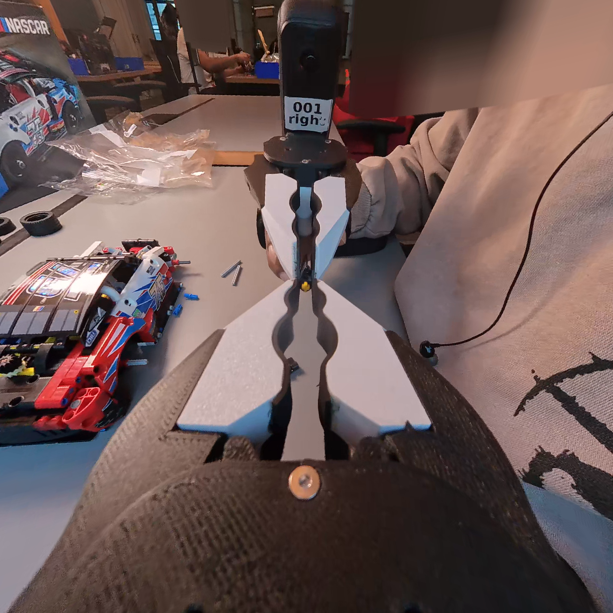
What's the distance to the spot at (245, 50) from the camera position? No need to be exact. 151 in
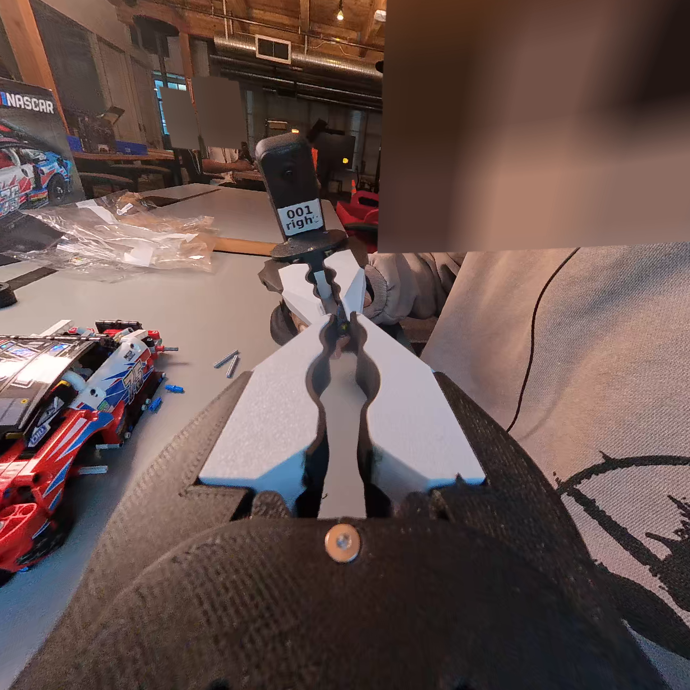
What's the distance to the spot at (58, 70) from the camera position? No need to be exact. 144 in
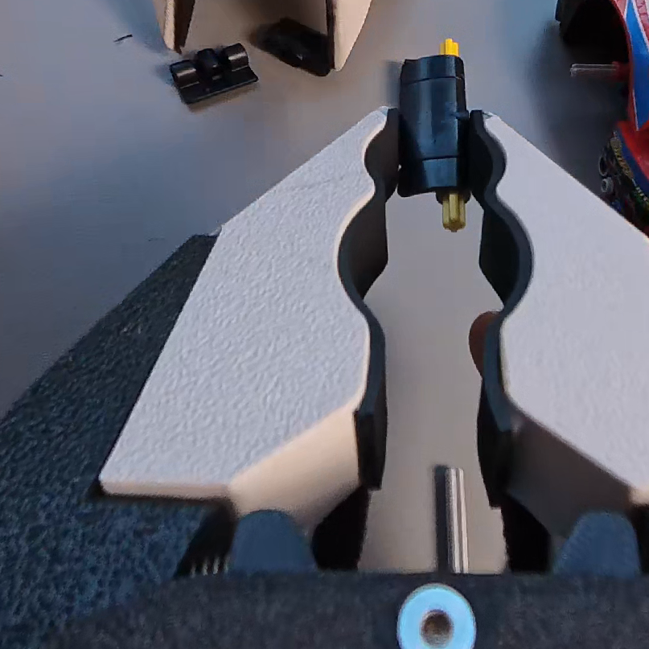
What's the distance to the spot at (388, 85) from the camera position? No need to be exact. 8 in
